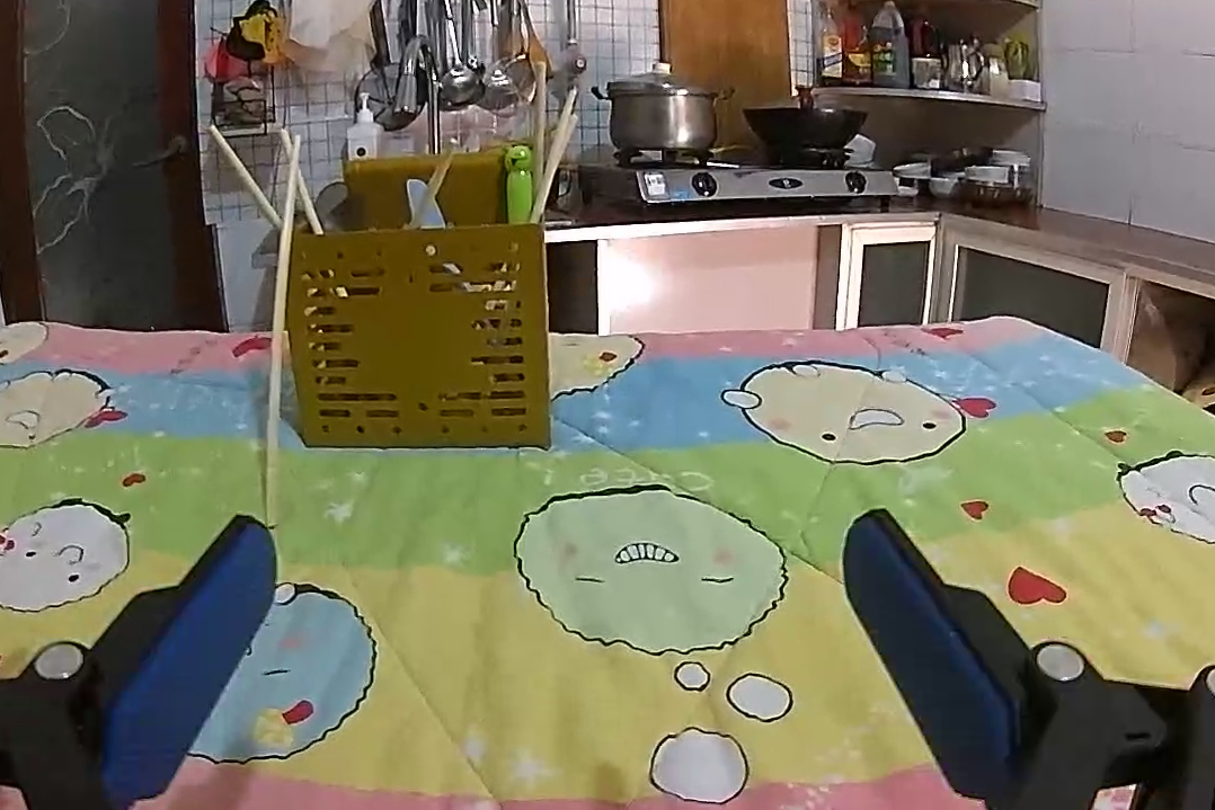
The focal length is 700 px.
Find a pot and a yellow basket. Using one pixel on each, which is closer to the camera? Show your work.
Pot: pixel (656, 114), depth ≈ 145.2 cm
Yellow basket: pixel (418, 332), depth ≈ 38.4 cm
Compare the depths: 38.4 < 145.2
Closer: yellow basket
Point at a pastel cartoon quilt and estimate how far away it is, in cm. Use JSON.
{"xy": [562, 745], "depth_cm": 18.5}
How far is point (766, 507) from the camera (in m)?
0.314
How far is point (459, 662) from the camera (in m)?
0.223
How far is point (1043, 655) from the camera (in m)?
0.060
